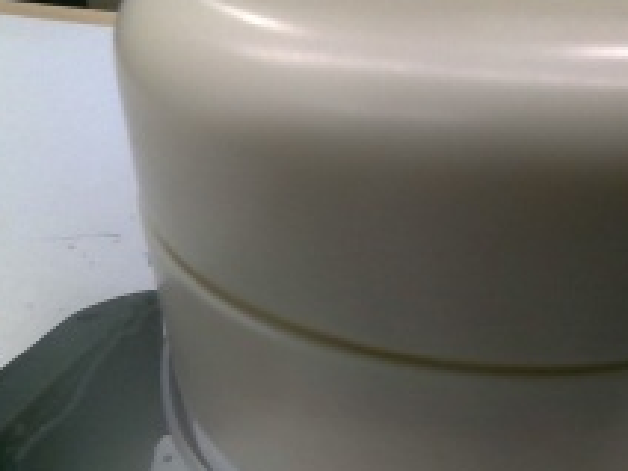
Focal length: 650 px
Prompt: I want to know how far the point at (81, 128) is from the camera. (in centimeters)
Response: About 32.9 cm from the camera.

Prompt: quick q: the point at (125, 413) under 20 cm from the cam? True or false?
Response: True

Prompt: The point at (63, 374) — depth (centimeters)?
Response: Estimated at 7.0 cm.

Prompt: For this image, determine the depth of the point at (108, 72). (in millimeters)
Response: The depth is 395 mm.

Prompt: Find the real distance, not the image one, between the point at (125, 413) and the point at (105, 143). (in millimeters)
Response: About 252 mm, straight-line.

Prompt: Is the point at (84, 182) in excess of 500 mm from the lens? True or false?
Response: False

